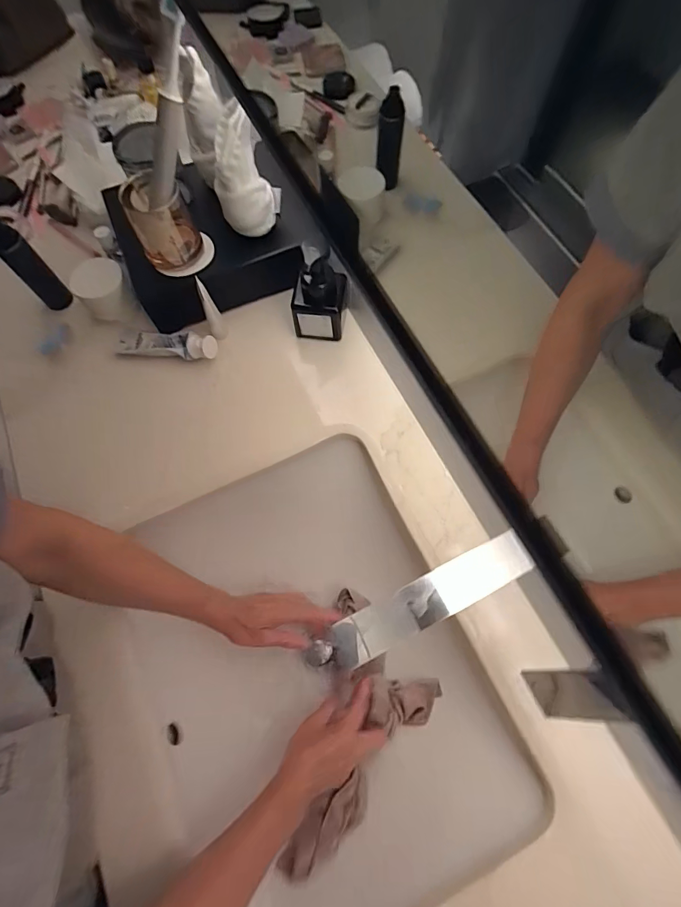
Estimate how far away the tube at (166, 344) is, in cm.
57.4
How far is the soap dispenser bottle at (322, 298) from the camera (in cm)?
53.9
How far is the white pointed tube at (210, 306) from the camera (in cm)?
55.8
